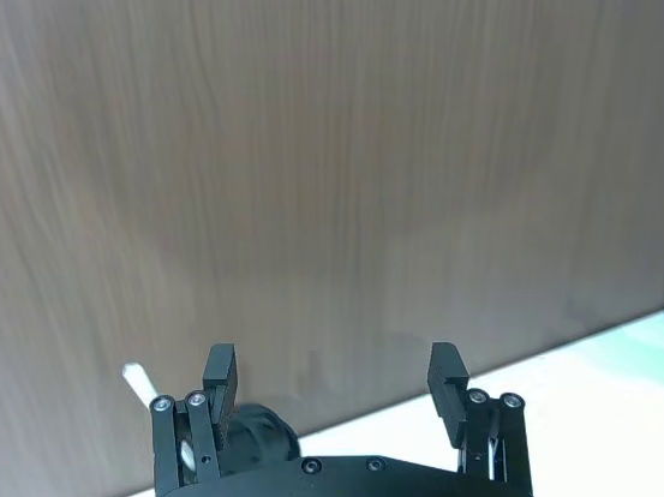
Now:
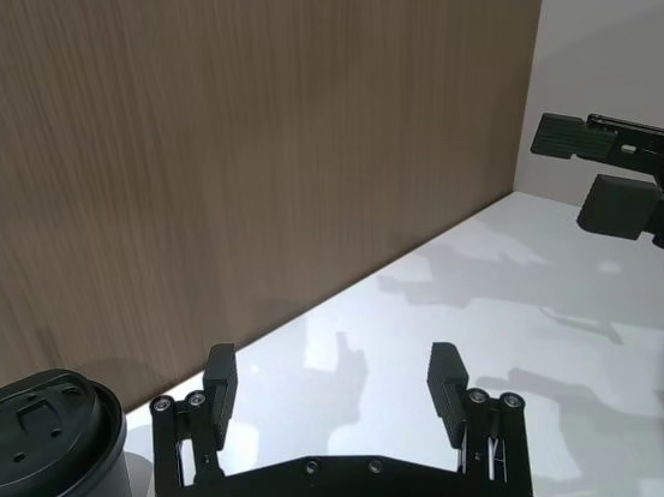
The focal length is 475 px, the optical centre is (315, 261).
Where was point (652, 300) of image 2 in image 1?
out of view
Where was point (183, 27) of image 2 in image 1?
[416, 155]
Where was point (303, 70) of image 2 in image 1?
[513, 187]
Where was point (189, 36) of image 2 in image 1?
[420, 162]
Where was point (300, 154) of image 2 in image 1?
[499, 260]
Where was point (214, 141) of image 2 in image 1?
[425, 245]
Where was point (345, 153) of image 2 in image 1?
[542, 260]
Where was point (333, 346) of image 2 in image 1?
hidden
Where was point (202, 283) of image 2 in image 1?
[391, 364]
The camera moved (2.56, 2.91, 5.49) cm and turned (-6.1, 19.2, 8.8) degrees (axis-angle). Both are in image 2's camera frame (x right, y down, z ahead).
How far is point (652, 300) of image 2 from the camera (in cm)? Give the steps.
Match in image 1: out of view, so can't triangulate
Estimated depth: about 47.4 cm
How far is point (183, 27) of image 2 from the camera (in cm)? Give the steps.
Match in image 1: (416, 155)
Lens distortion: small
With the camera's turn undone = (416, 155) rotated by (6.1, -19.2, -8.8) degrees = (234, 99)
Shift in y = 99 - 27 = 72 px
Pixels from centre = 99 - 261 = -162 px
Depth = (focal length * move down - pixels from centre * move ahead) / shift = (475 * 2.91 - (-162) * 5.49) / 72 = (1382.25 - (-889.38)) / 72 = 2271.63 / 72 = 31.6 cm
